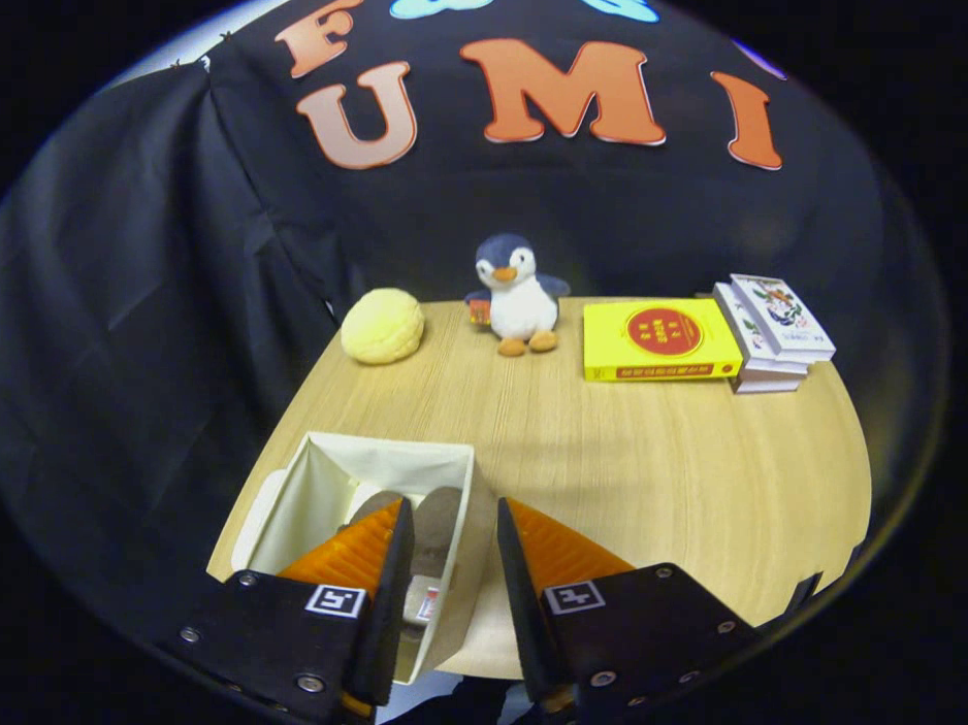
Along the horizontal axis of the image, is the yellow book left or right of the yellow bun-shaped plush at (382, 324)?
right
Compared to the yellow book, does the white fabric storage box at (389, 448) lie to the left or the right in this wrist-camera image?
left
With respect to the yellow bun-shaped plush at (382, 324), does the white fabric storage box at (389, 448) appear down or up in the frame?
down
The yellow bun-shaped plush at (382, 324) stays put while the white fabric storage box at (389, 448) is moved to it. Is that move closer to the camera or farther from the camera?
farther
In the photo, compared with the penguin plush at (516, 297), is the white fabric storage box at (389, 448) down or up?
down
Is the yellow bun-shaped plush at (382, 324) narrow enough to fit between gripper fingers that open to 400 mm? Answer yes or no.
Yes.
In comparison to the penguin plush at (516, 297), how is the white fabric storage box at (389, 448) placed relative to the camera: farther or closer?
closer
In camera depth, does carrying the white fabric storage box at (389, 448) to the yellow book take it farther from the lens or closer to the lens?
farther
